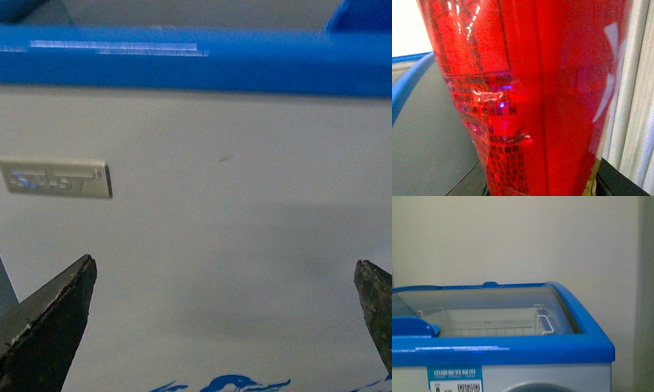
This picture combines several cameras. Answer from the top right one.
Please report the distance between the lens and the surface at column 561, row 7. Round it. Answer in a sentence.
From where the picture was taken, the surface at column 561, row 7 is about 6 cm away.
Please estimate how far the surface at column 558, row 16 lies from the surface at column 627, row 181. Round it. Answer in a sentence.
The 3D distance between the surface at column 558, row 16 and the surface at column 627, row 181 comes to 7 cm.
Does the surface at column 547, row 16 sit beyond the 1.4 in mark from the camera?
Yes.
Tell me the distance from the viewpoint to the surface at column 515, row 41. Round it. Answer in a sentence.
Looking through the camera, the surface at column 515, row 41 is about 6 cm away.
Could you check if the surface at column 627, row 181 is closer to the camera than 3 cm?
No.
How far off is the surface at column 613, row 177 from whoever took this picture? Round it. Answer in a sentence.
Seen from the camera, the surface at column 613, row 177 lies at a depth of 7 cm.
